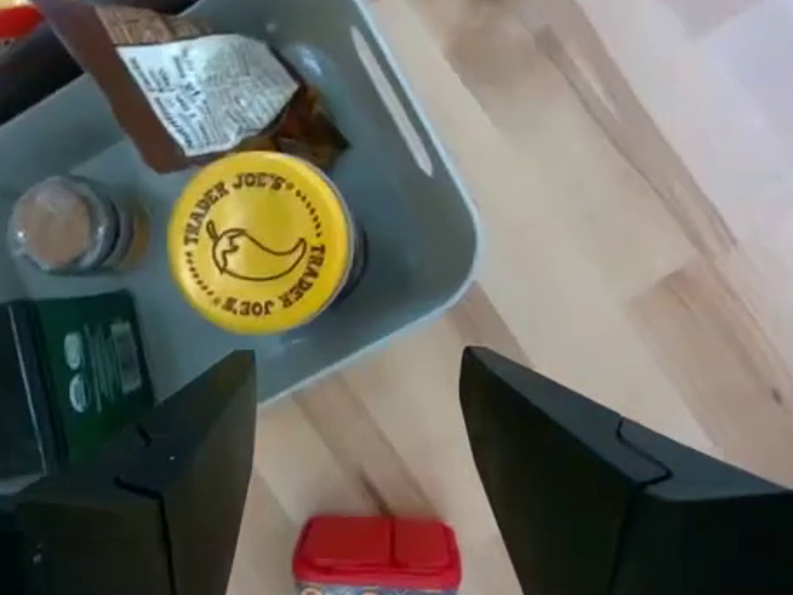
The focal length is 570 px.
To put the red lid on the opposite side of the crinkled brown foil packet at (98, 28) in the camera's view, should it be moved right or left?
Left
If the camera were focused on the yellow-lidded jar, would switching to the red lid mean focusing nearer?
No
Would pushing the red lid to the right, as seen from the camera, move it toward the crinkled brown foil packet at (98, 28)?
No
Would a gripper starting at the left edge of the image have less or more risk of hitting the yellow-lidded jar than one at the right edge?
More
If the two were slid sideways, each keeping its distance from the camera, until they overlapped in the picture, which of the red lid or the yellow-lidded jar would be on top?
The yellow-lidded jar
